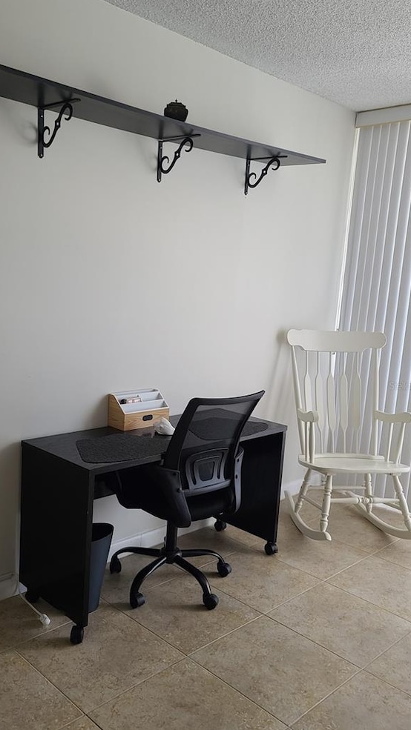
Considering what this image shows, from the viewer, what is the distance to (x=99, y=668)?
2.29 meters

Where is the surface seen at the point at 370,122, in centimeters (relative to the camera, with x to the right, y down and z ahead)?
(99, -146, 406)

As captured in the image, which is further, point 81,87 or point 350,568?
point 350,568

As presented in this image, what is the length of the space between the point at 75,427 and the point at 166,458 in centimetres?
50

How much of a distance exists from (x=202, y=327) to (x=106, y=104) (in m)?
1.30

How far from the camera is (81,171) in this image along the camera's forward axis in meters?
2.72

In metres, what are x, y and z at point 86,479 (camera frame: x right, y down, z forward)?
(-0.43, 0.41, 2.35)

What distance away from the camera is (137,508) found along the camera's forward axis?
2.85 metres

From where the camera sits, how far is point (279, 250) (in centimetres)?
378

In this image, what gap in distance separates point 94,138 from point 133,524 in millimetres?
1793

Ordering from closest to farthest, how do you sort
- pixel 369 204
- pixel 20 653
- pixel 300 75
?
pixel 20 653 → pixel 300 75 → pixel 369 204

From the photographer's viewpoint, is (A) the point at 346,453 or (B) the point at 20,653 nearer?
(B) the point at 20,653

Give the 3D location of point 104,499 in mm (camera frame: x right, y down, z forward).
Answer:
(-470, 624, 3059)

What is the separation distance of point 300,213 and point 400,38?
1156 mm

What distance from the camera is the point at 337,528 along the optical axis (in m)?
3.75

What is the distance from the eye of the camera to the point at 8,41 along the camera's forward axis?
241cm

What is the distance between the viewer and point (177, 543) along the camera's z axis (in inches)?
135

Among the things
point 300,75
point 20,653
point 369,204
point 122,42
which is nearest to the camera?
point 20,653

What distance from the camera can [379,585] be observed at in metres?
3.08

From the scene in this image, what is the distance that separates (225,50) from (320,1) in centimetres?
71

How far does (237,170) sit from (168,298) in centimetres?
79

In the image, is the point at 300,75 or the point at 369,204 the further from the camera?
the point at 369,204

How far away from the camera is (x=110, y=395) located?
2.98 meters
